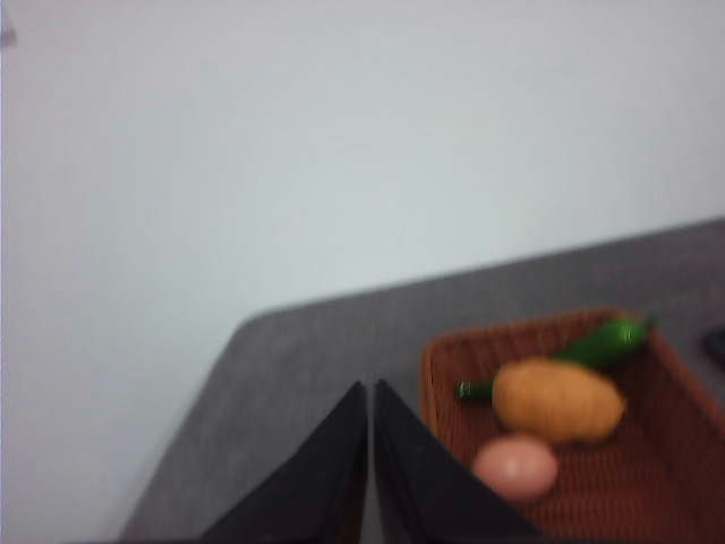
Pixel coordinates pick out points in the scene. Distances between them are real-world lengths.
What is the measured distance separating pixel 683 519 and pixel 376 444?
312mm

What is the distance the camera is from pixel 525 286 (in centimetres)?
69.2

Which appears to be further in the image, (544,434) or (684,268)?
(684,268)

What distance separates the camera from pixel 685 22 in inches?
26.04

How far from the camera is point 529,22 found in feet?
2.168

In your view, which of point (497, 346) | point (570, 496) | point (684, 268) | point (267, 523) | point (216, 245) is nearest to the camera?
point (267, 523)

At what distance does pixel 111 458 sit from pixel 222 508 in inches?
20.44

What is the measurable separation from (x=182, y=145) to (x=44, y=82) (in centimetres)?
18.8

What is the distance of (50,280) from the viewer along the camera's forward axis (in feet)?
2.522

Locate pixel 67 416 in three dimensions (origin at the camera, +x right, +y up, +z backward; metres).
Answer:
(-0.488, -0.232, -0.832)

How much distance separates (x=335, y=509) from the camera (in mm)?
80

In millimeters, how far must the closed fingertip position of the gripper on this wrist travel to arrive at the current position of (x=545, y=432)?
298

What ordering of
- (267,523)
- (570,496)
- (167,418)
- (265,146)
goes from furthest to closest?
(167,418), (265,146), (570,496), (267,523)

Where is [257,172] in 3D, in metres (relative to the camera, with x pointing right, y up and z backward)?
(-0.160, 0.141, -0.727)

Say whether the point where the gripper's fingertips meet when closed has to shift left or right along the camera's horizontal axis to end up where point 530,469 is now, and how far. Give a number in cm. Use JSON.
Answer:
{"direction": "right", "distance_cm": 10.7}

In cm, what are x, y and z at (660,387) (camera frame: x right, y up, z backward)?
(21.7, -8.6, -38.7)

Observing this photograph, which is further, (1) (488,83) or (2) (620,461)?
(1) (488,83)

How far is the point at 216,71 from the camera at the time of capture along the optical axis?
0.679 meters

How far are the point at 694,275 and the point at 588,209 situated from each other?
0.582 feet

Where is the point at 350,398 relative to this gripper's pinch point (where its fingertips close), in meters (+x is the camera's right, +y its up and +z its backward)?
(-0.005, 0.002, 0.012)

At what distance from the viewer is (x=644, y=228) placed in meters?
0.760

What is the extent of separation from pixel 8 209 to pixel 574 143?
31.47 inches

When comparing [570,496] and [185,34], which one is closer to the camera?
[570,496]

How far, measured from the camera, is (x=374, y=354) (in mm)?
622

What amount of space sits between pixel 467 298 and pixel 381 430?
0.610 meters

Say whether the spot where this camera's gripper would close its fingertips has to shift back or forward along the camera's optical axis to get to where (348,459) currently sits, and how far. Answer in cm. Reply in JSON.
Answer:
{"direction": "back", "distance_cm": 3.5}

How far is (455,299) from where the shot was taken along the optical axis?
704mm
